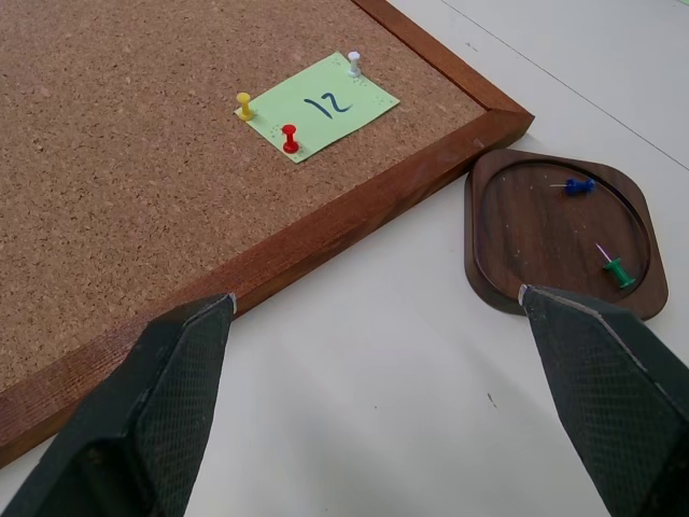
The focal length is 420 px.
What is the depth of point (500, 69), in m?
0.27
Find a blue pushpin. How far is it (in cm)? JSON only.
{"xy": [580, 186], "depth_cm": 20.9}
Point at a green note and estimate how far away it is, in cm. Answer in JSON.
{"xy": [319, 106], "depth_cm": 22.4}
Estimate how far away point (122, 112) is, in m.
0.21
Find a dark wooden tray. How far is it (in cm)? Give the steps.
Pixel: (528, 227)
Opposite edges: (464, 230), (654, 236)
Size in pixels = √((654 - 464)² + (236 - 230)²) = 190 px
Physical size ≈ 9.2 cm
Depth = focal length × physical size / size in pixels = 420 × 9.2 / 190 = 20.3 cm
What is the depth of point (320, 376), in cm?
16.7
